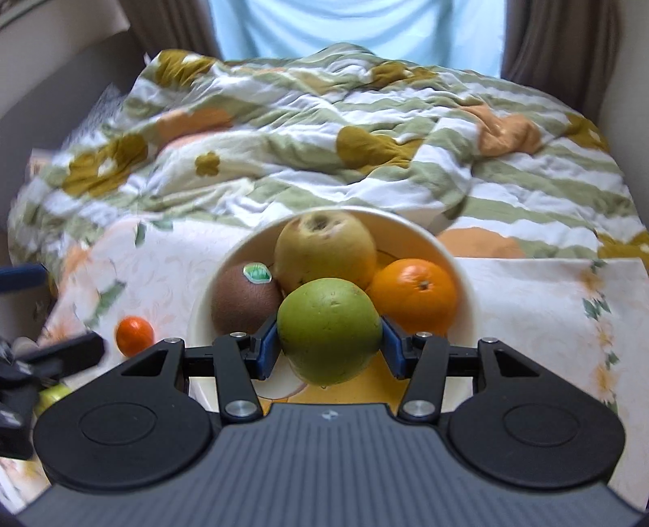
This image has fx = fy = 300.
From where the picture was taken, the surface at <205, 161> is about 63.1 centimetres away.
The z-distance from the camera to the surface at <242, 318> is 18.8 centimetres.
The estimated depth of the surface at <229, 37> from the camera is 117.1 centimetres.
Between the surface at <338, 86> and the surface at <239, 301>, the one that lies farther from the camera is the surface at <338, 86>.
